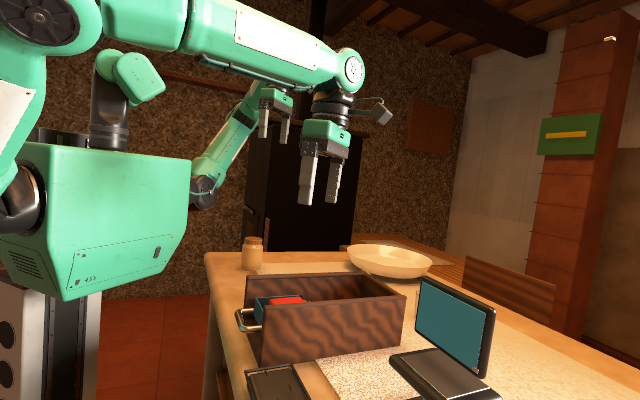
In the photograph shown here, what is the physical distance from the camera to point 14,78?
315 mm

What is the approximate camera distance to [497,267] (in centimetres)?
148.8

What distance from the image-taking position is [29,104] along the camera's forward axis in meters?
0.350

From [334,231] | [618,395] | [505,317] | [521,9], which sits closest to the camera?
[618,395]

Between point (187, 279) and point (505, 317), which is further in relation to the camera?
point (187, 279)

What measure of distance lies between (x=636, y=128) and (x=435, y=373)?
335.3 centimetres

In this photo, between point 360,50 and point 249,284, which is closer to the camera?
point 249,284

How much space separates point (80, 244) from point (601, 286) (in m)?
3.712

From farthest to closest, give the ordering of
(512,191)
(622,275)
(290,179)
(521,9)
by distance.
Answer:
(512,191) > (521,9) > (622,275) > (290,179)

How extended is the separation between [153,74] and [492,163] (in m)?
3.990

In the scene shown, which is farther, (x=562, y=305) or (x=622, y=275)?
(x=622, y=275)

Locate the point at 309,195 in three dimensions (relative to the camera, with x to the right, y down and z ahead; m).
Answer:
(-0.016, -0.007, 0.472)

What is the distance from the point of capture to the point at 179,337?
2259 millimetres

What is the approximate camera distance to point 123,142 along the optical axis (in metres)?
0.699

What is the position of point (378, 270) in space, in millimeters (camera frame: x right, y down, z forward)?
(249, 299, 1321)

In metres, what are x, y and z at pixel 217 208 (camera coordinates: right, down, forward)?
(-1.012, 0.084, 3.069)

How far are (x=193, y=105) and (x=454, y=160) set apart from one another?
10.931 ft

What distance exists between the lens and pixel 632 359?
252.0 centimetres

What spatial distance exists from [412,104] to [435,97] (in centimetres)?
50.4

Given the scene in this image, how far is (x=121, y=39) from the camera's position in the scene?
325mm

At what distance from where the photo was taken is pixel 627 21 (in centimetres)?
225.8

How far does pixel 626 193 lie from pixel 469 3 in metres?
2.134

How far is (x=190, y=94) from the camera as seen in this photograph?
285.0cm
